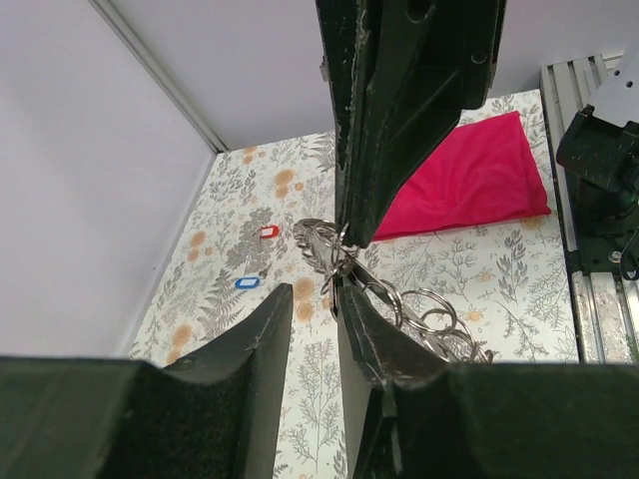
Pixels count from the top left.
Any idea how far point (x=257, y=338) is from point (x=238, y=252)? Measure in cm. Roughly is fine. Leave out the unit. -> 66
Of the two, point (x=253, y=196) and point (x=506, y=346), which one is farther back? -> point (x=253, y=196)
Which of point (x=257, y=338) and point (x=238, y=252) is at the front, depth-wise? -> point (x=257, y=338)
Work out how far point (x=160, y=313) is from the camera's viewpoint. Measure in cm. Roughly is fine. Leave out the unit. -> 73
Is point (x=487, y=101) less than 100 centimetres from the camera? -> Yes.
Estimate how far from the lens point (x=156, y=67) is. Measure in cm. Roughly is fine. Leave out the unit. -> 82
